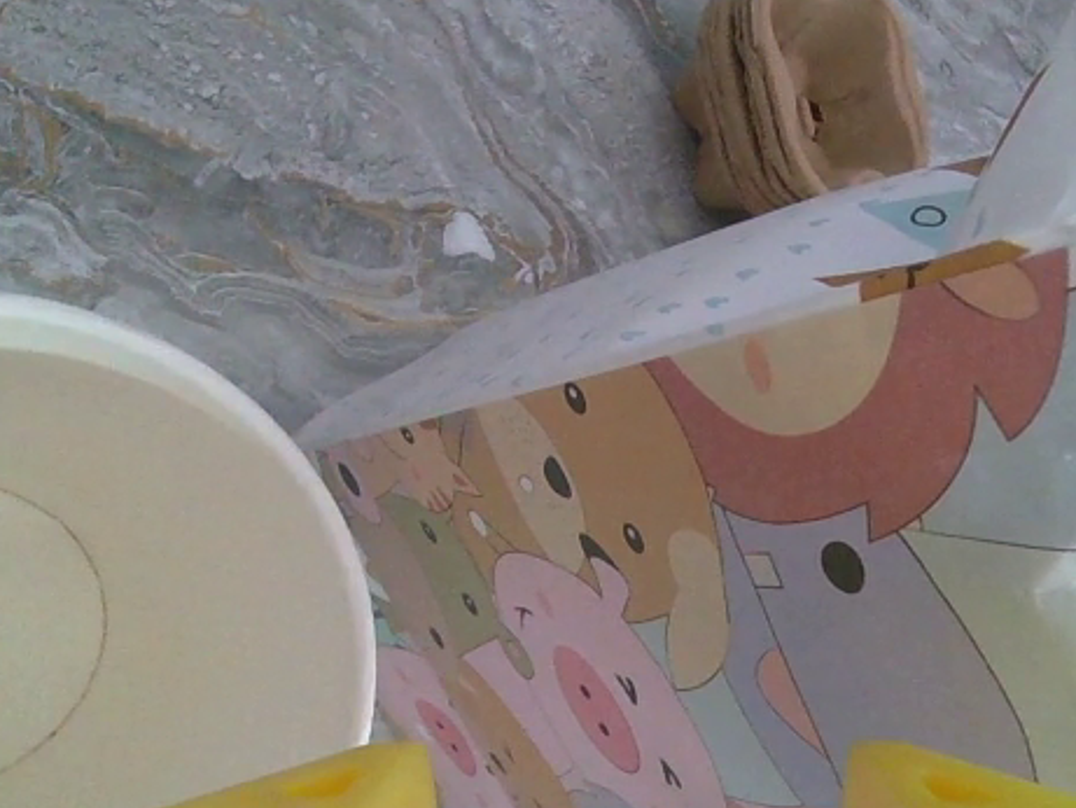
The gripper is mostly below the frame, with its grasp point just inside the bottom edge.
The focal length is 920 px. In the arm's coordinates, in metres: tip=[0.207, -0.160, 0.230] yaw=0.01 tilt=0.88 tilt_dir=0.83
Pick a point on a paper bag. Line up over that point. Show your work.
Paper bag: pixel (808, 482)
Going straight down, the gripper lands at: (155, 663)
Offset right in the image ~ 0.025 m
Offset up in the image ~ 0.033 m
Image right, in the arm's axes = (cos(yaw), sin(yaw)) = (cos(0.01), sin(0.01)) = (1.000, 0.010)
Image up, in the arm's axes = (-sin(yaw), cos(yaw)) = (-0.010, 1.000)
Move = offset right * image right + offset up * image up = 0.025 * (1.000, 0.010) + 0.033 * (-0.010, 1.000) = (0.025, 0.033) m
Goal = tip + move = (0.207, -0.160) + (0.025, 0.033) = (0.232, -0.127) m
Length of the move = sqrt(0.025**2 + 0.033**2) = 0.041 m
Lined up already (within 0.02 m)? 0.041 >= 0.02, so no
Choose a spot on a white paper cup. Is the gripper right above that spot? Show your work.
White paper cup: pixel (117, 598)
Going straight down, the gripper lands at: (155, 663)
Offset right in the image ~ -0.025 m
Offset up in the image ~ 0.019 m
Image right, in the arm's axes = (cos(yaw), sin(yaw)) = (cos(0.01), sin(0.01)) = (1.000, 0.010)
Image up, in the arm's axes = (-sin(yaw), cos(yaw)) = (-0.010, 1.000)
Move = offset right * image right + offset up * image up = -0.025 * (1.000, 0.010) + 0.019 * (-0.010, 1.000) = (-0.025, 0.019) m
Goal = tip + move = (0.207, -0.160) + (-0.025, 0.019) = (0.182, -0.141) m
Length of the move = sqrt((-0.025)**2 + 0.019**2) = 0.031 m
Lined up (within 0.02 m)? 0.031 >= 0.02, so no
